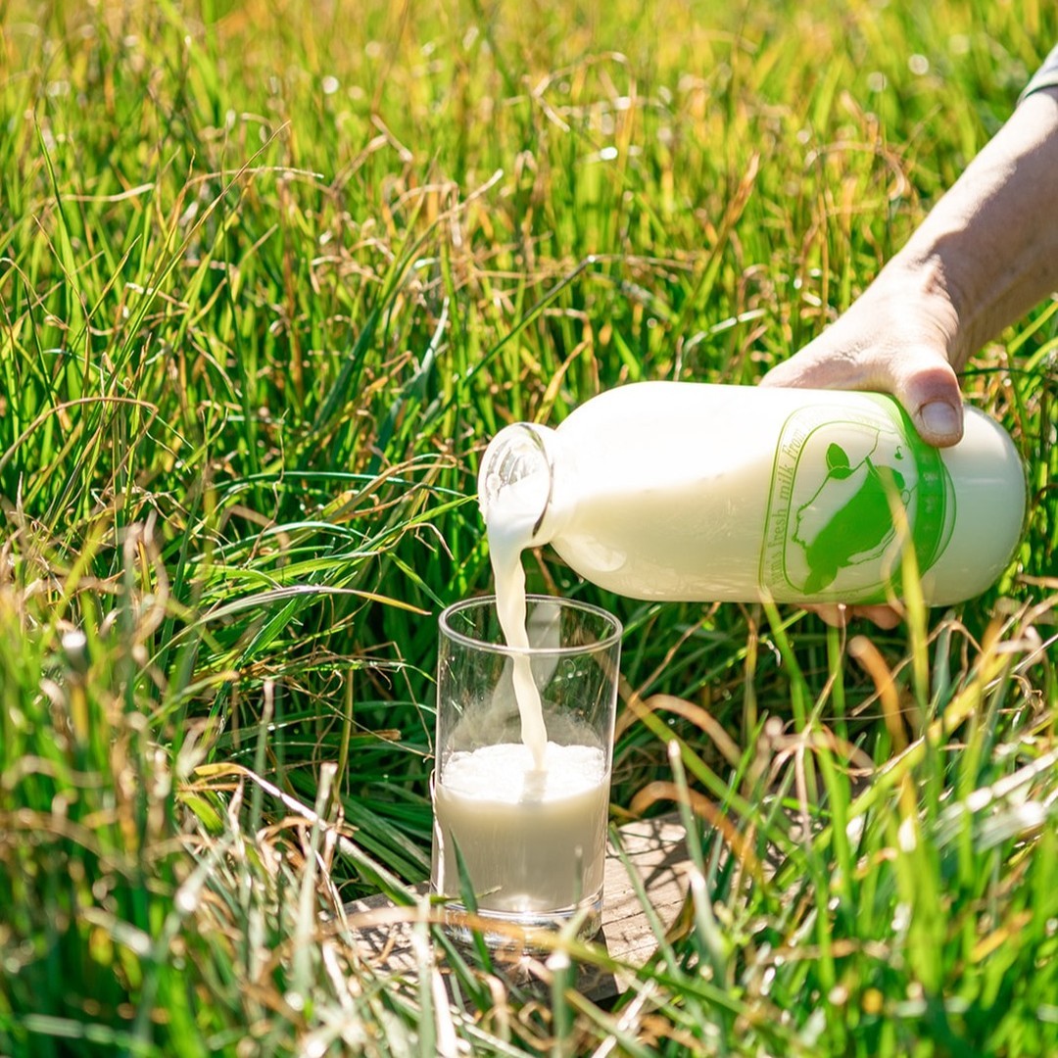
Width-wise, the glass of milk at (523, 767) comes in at 7.0 cm.
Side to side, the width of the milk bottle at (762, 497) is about 8.9 cm.
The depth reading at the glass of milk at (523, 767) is 88.2 cm.
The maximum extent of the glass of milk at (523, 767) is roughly 14.2 cm.
